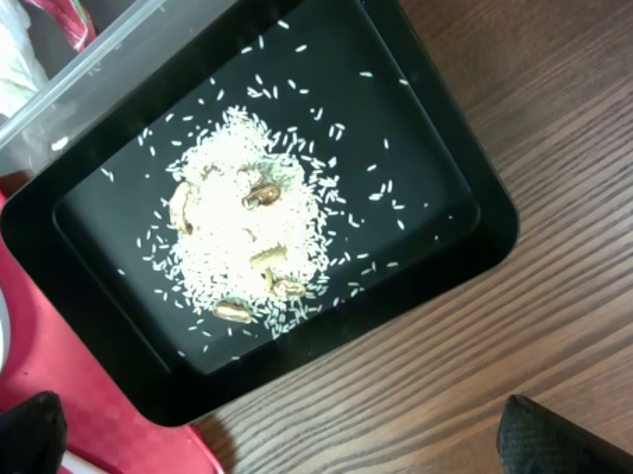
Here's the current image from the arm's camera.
offset fingertips→the red tray at pixel (161, 457), gripper frame, all three axes
Report lengths in millimetres. Format: JSON Count right and down and forward as positive.
Answer: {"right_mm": -100, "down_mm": 238, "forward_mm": 193}
